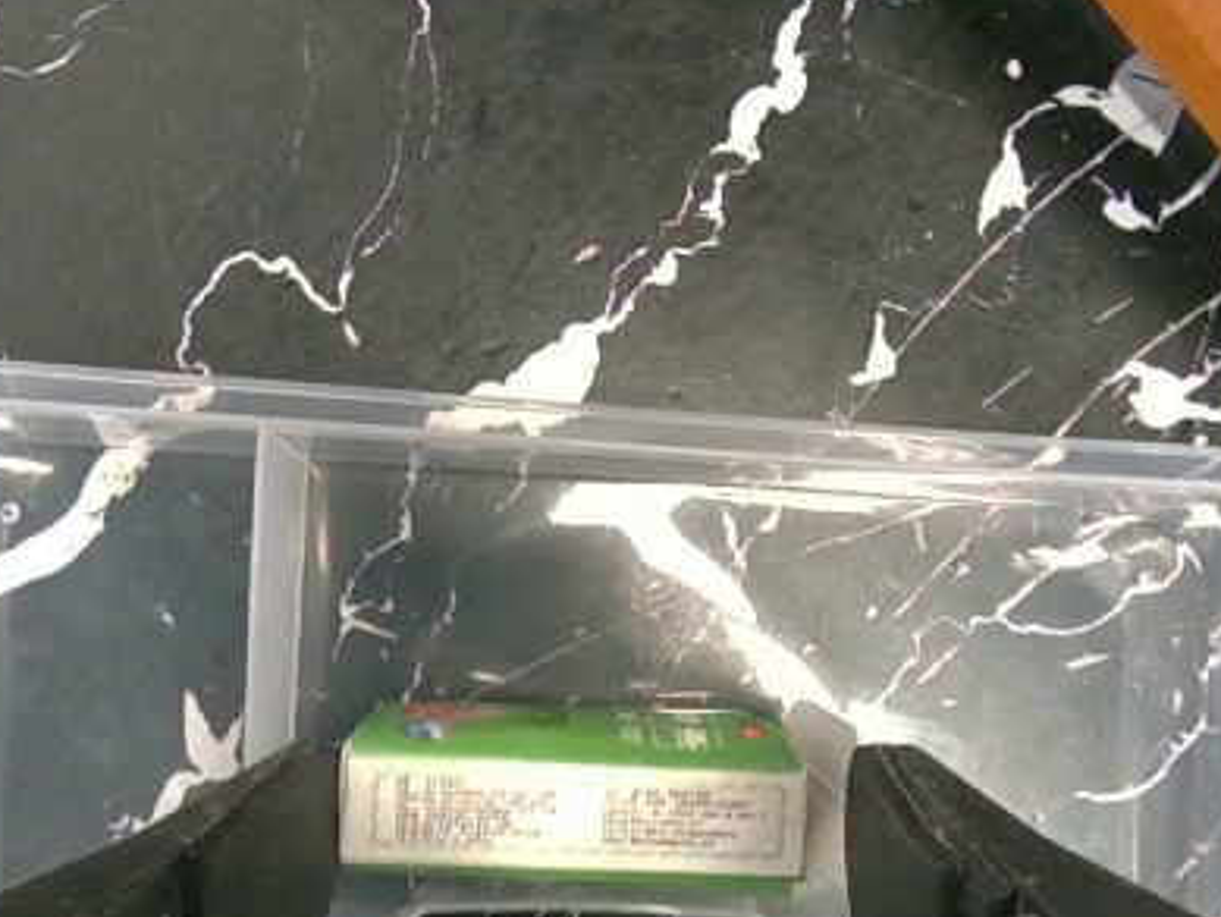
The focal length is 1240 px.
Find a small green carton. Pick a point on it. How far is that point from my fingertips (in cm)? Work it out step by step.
Where the fingertips would meet: pixel (591, 763), depth ~ 14.9 cm
Small green carton: pixel (456, 786), depth ~ 14.4 cm
Ahead = object depth - fingertip depth = 14.4 - 14.9 = -0.5 cm
Right of the fingertips ~ -1.5 cm
Down from the fingertips ~ 0.2 cm
Straight-line distance = sqrt(ahead**2 + right**2 + down**2) = sqrt((-0.5)**2 + (-1.5)**2 + 0.2**2) = 1.6 cm
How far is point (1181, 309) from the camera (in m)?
0.19
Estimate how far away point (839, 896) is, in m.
0.19
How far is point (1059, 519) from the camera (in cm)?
19.2
